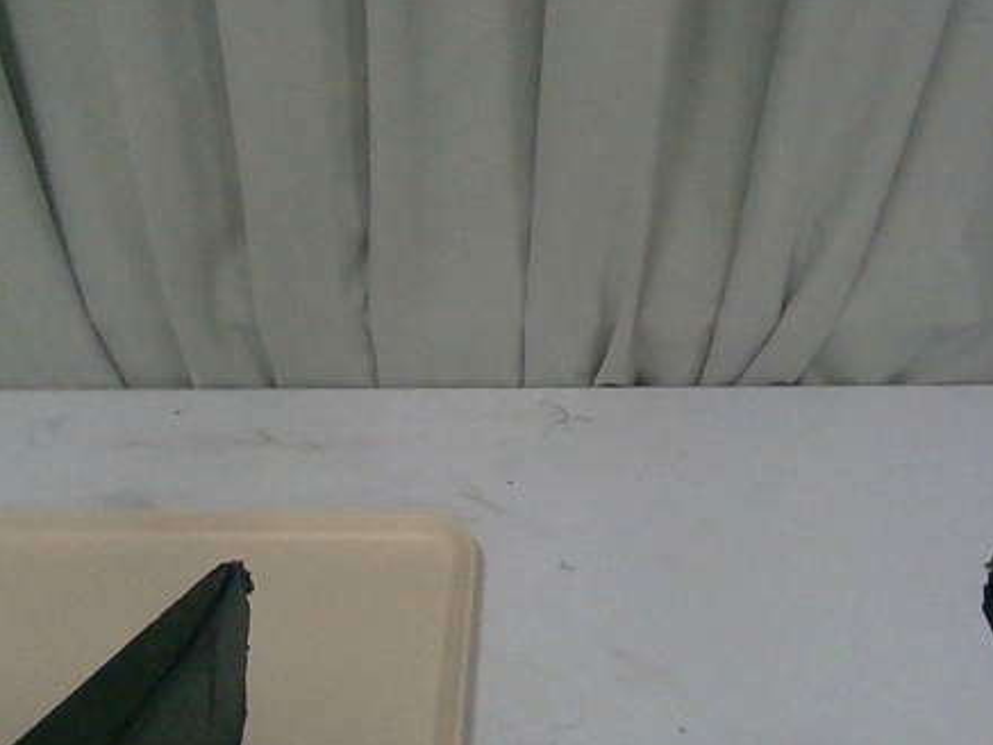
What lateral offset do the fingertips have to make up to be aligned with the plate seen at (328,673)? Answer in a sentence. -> The lateral move that lines the hand up with the plate seen at (328,673) is 9.1cm left.
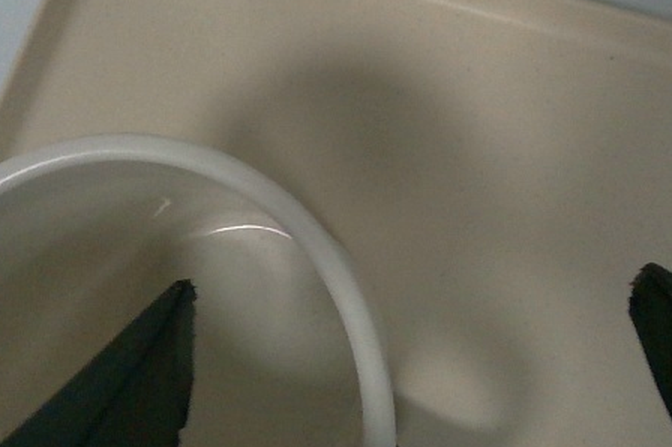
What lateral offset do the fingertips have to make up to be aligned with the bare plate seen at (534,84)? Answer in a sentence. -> The lateral move that lines the hand up with the bare plate seen at (534,84) is 5.2cm right.
